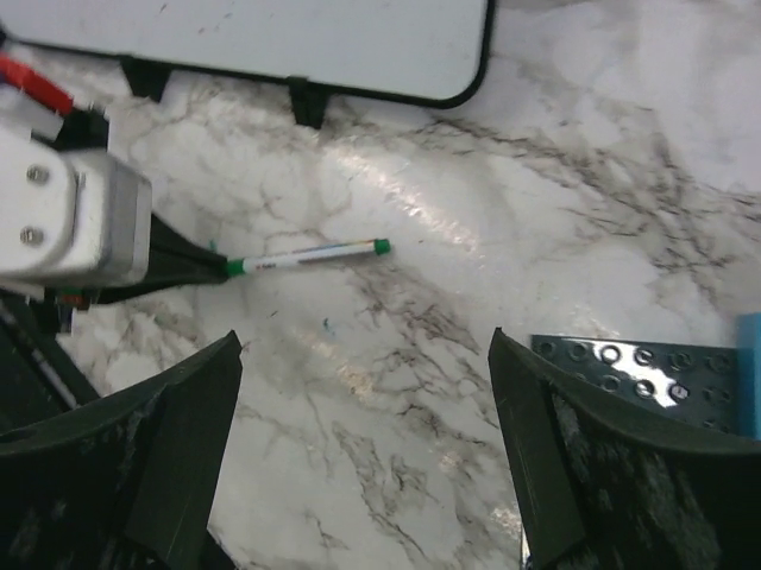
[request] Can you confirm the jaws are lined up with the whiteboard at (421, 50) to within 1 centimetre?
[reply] No
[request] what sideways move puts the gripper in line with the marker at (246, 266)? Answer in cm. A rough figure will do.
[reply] Best guess: 8 centimetres left.
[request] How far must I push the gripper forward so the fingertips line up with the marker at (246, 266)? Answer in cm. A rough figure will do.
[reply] Roughly 13 centimetres ahead of the tips.
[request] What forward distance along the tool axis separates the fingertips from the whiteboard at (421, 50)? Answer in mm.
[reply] Approximately 175 millimetres.
